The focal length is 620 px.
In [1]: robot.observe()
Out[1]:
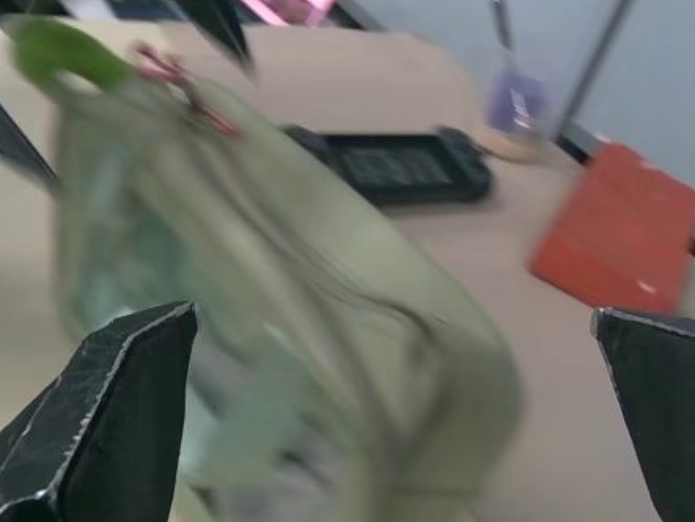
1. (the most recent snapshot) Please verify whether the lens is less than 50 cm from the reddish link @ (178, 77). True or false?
True
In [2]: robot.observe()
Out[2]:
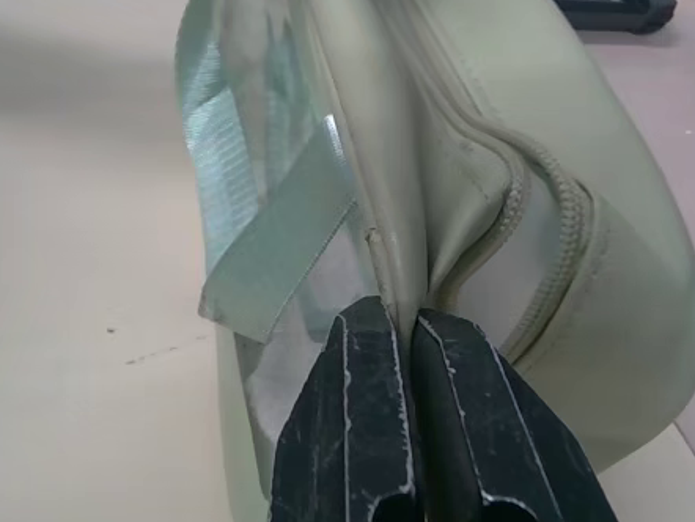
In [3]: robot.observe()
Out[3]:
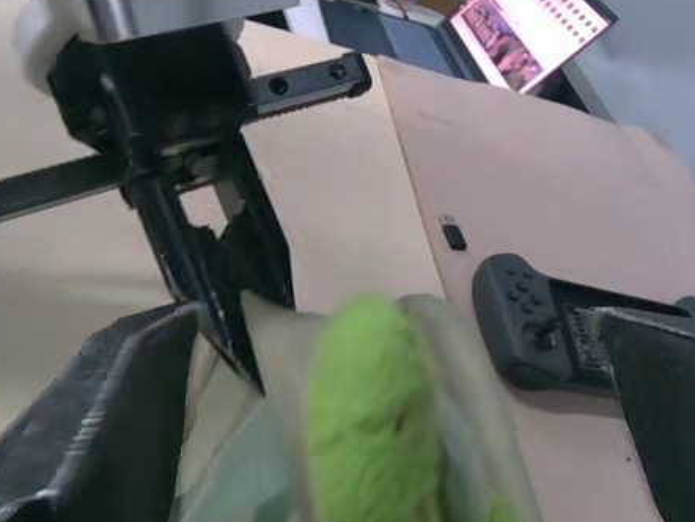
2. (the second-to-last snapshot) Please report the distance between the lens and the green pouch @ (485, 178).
About 10.2 cm
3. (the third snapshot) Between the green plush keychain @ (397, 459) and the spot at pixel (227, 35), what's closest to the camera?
The green plush keychain @ (397, 459)
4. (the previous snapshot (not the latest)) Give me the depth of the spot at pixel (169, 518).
About 21.3 cm
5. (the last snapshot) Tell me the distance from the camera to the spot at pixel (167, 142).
About 16.6 cm
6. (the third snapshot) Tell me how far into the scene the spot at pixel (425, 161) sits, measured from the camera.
About 53.7 cm
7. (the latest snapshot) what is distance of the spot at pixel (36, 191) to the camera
About 16.0 cm
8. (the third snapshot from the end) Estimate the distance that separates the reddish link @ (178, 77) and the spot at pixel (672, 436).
About 21.8 cm
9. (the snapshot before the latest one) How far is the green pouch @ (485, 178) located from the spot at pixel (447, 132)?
About 1.6 cm
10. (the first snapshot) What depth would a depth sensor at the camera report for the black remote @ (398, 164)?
About 56.3 cm
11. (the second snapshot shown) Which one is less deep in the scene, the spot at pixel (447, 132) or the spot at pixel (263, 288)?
The spot at pixel (447, 132)
